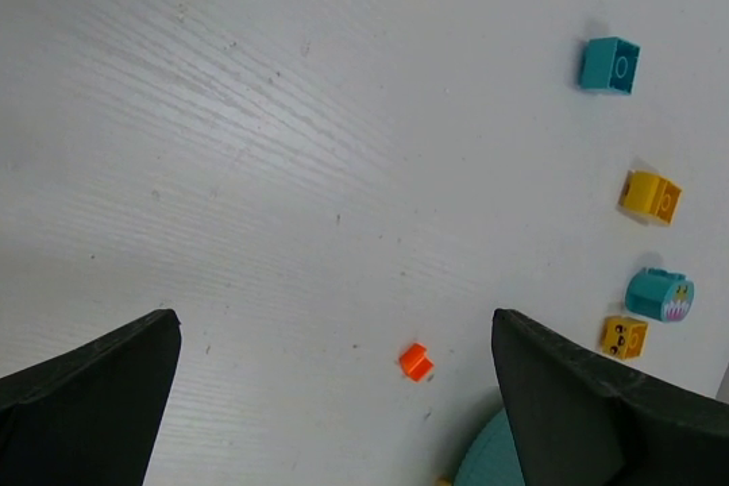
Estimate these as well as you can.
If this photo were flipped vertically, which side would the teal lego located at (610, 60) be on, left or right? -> Right.
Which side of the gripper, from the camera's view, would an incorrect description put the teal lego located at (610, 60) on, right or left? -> Left.
